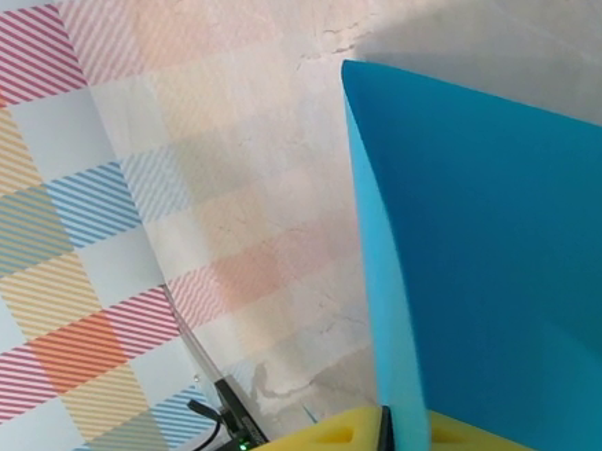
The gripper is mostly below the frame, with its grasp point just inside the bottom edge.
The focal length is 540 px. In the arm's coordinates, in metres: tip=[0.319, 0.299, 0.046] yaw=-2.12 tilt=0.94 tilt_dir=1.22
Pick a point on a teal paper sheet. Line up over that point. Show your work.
Teal paper sheet: pixel (599, 296)
Spot straight below the gripper: (485, 369)
Error right in the picture ≈ 0.015 m
Error up in the picture ≈ 0.026 m
Picture right, in the arm's axes = (cos(yaw), sin(yaw)) = (cos(-2.12), sin(-2.12)) = (-0.522, -0.853)
Picture up, in the arm's axes = (-sin(yaw), cos(yaw)) = (0.853, -0.522)
Move = error right × picture right + error up × picture up = 0.015 × (-0.522, -0.853) + 0.026 × (0.853, -0.522) = (0.014, -0.026) m
Target = tip + move = (0.319, 0.299) + (0.014, -0.026) = (0.333, 0.273) m
Length of the move = √(0.014² + (-0.026)²) = 0.030 m
Lined up before the move (within 0.02 m)? 0.030 ≥ 0.02, so no
